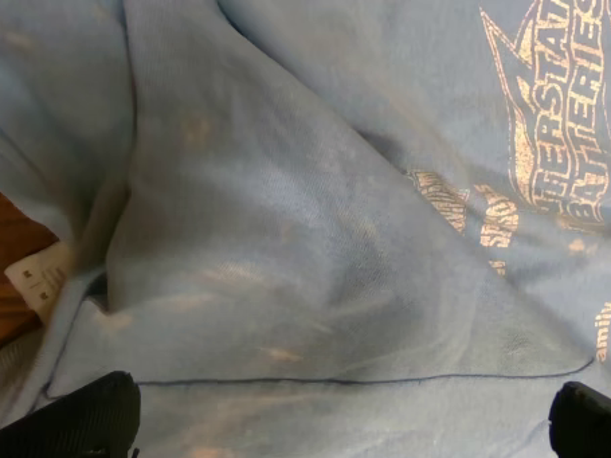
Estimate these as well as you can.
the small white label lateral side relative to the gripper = left
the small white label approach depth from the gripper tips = 5.2 cm
